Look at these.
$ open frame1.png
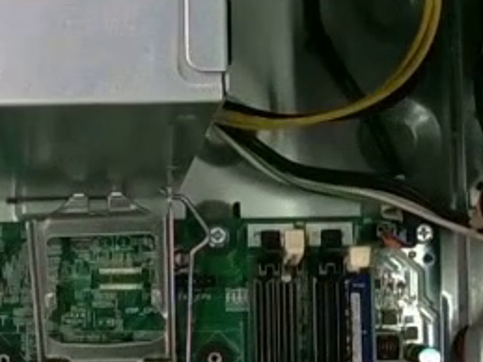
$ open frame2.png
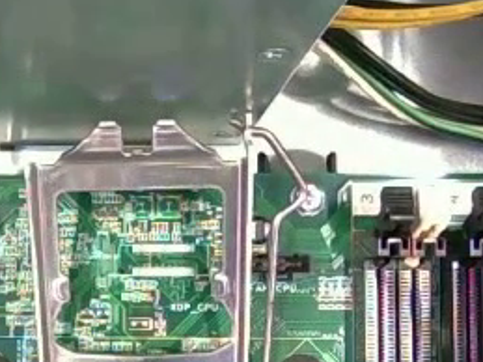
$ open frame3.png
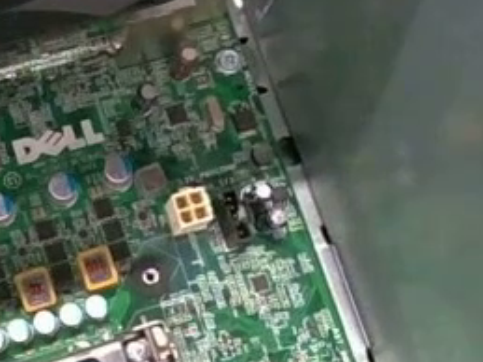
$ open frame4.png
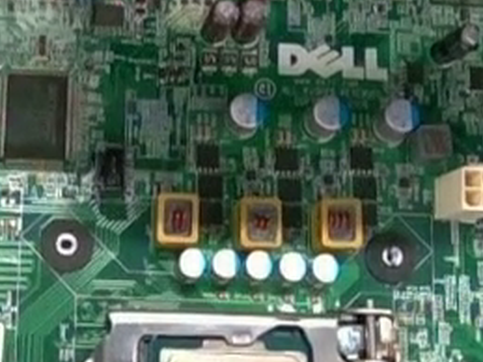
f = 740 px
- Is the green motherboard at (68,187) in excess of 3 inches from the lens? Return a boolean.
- true
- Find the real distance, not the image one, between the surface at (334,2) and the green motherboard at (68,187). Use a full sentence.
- The direct distance between the surface at (334,2) and the green motherboard at (68,187) works out to 3.1 inches.
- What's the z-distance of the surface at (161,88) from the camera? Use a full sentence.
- In camera coordinates, the surface at (161,88) has a depth of 6.9 inches.
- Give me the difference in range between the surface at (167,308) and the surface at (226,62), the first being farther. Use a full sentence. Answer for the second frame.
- Relative to the camera, the surface at (167,308) is deeper than the surface at (226,62) by 2.1 inches.
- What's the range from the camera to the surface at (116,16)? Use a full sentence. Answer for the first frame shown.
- The distance between the lens and the surface at (116,16) is 4.9 inches.
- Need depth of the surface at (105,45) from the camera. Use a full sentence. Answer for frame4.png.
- The surface at (105,45) appears at a camera distance of 6.8 inches.
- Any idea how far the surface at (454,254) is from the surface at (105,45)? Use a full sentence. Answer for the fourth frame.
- The direct distance between the surface at (454,254) and the surface at (105,45) works out to 3.7 inches.
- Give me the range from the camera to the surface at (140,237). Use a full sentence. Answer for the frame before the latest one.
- Relative to the camera, the surface at (140,237) sits at a depth of 8.4 inches.
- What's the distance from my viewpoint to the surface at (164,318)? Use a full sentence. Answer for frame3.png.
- The surface at (164,318) lies at roughly 8.3 inches from the camera.
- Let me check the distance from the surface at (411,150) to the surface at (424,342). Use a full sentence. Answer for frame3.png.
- The straight-line distance between the surface at (411,150) and the surface at (424,342) is 2.1 inches.
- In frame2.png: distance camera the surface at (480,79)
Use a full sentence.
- The z-distance from the camera to the surface at (480,79) is 8.0 inches.
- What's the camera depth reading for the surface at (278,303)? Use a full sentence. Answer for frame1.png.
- Along the camera's viewing axis, the surface at (278,303) is 10.2 inches out.
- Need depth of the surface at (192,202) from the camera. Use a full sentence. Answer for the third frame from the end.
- From where the picture was taken, the surface at (192,202) is about 7.1 inches away.
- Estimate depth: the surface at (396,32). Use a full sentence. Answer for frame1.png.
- The distance from the camera to the surface at (396,32) is 11.6 inches.
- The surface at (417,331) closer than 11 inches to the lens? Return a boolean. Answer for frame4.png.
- true
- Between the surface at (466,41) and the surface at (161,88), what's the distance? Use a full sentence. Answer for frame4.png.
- The surface at (161,88) lies at a distance from the surface at (466,41) of about 2.8 inches.
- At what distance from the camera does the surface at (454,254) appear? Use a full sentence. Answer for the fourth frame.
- The scene depth at the surface at (454,254) is 7.2 inches.
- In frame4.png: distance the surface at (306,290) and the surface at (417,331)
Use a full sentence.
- The distance separating the surface at (306,290) and the surface at (417,331) is roughly 1.1 inches.
